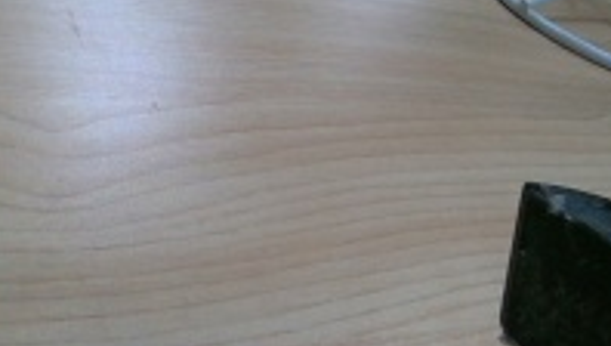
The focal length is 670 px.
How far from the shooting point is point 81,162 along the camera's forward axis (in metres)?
0.169

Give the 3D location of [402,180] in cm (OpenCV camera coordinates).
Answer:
(2.8, 0.3, 21.3)

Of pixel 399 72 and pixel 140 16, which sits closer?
pixel 140 16

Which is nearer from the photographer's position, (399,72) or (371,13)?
(399,72)

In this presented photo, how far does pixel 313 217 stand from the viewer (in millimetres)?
185

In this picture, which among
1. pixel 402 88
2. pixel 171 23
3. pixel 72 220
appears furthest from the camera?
pixel 402 88

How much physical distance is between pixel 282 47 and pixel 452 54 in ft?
0.258

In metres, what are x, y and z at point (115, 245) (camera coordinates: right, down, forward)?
(-0.045, 0.017, 0.153)

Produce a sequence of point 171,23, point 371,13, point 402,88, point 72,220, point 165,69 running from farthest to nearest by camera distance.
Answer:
1. point 371,13
2. point 402,88
3. point 171,23
4. point 165,69
5. point 72,220

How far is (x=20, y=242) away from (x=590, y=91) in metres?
0.247

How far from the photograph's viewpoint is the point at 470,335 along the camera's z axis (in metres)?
0.174

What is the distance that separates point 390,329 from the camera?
0.545 ft

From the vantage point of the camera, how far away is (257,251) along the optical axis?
0.553 feet

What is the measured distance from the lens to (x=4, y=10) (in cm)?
20.4

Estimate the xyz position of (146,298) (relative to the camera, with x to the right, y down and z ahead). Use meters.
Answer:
(-0.036, 0.028, 0.145)

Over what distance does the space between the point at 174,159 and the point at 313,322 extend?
5.9 cm

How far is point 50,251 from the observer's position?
145 millimetres

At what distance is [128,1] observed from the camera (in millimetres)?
234

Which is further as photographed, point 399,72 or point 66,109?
point 399,72

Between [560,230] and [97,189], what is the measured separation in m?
0.109

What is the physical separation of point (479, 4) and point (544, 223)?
256mm

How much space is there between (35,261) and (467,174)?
141mm

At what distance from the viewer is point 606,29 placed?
368 mm
